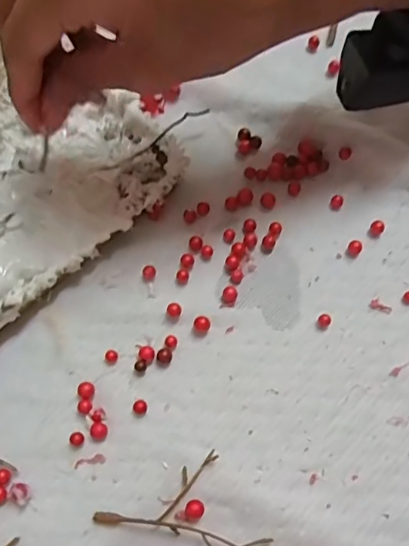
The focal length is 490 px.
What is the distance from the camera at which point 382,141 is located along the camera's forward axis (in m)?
0.292

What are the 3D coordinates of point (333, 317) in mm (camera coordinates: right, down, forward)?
(69, 25, 257)

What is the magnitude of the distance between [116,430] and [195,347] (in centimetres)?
5.8

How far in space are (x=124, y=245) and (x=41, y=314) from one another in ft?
0.188

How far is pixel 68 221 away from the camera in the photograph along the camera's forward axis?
0.262 m

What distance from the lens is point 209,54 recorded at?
20.0 cm

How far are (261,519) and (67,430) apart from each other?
0.103m

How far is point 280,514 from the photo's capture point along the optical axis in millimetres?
213

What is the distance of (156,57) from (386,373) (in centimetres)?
17.9

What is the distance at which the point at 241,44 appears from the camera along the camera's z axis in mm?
201

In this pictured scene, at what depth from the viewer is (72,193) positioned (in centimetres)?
27.0

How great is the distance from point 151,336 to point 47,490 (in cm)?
9.0

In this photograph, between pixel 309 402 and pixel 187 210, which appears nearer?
pixel 309 402

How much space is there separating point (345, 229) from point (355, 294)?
3.9 centimetres

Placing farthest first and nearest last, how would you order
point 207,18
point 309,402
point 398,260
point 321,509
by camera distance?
point 398,260 → point 309,402 → point 321,509 → point 207,18

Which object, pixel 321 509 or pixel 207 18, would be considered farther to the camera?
pixel 321 509

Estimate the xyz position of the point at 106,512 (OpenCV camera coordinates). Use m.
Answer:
(-0.046, 0.112, 0.214)

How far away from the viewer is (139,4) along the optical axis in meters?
0.178

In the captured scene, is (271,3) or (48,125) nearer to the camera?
(271,3)

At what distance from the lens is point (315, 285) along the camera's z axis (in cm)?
26.6

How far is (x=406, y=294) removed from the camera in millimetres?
260

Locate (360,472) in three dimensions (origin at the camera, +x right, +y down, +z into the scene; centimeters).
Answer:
(7.6, 9.7, 22.4)

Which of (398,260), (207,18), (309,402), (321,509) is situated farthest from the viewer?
(398,260)
